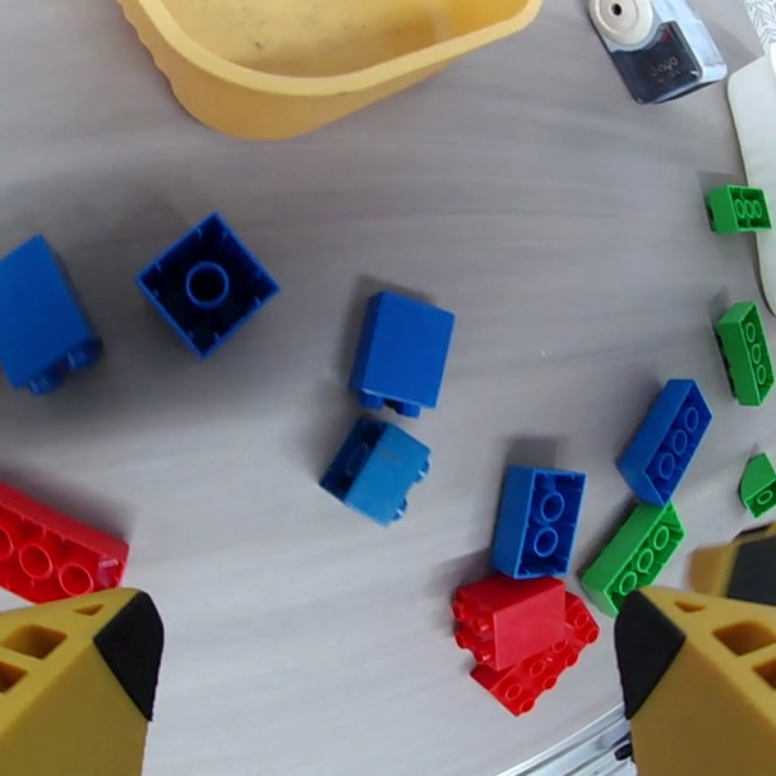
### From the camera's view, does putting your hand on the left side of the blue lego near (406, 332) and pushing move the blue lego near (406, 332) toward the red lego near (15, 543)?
No

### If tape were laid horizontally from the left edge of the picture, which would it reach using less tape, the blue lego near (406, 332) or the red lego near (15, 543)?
The red lego

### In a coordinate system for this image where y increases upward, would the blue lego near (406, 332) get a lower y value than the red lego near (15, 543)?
No

